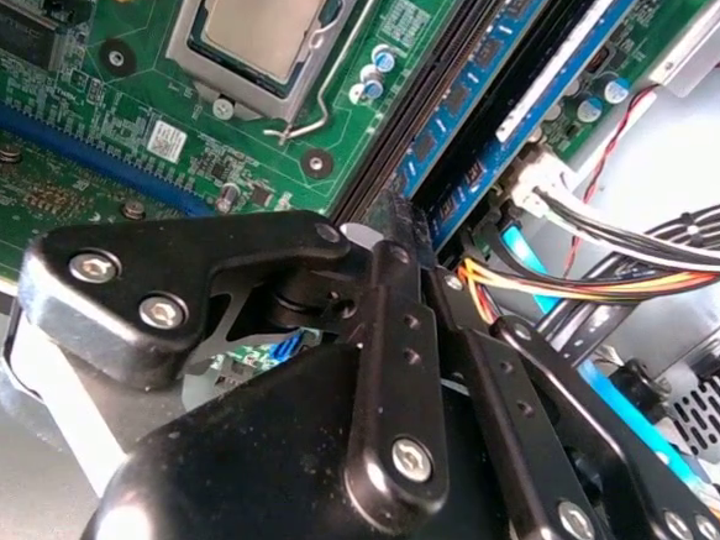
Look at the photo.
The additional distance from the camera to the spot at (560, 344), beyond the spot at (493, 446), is 7.9 cm.
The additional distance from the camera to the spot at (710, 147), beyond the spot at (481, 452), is 10.6 cm.
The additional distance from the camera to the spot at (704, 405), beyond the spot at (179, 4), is 10.5 cm.
